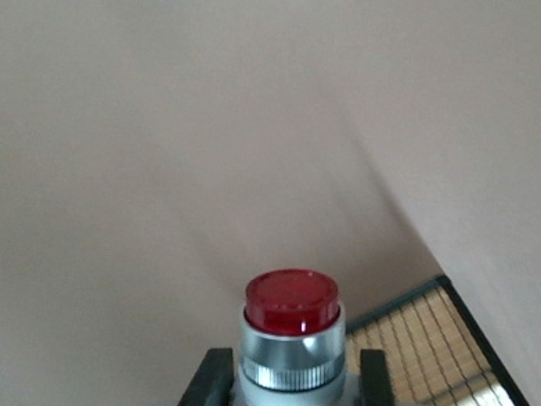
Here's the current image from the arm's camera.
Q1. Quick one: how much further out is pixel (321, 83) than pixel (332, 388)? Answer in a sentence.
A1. The depth of pixel (321, 83) exceeds that of pixel (332, 388) by 32.2 centimeters.

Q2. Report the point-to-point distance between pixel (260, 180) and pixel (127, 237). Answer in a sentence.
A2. Measured point to point, pixel (260, 180) and pixel (127, 237) are 13.3 centimeters apart.

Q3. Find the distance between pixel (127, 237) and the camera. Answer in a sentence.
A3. The z-distance from the camera to pixel (127, 237) is 50.6 centimeters.

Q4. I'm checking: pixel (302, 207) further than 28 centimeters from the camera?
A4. Yes.

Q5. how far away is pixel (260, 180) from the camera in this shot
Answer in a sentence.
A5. The depth of pixel (260, 180) is 48.4 centimeters.

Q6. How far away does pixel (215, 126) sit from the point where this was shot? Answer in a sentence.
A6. In this image, the depth of pixel (215, 126) is roughly 47.3 centimeters.

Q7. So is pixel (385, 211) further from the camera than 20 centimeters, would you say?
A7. Yes.

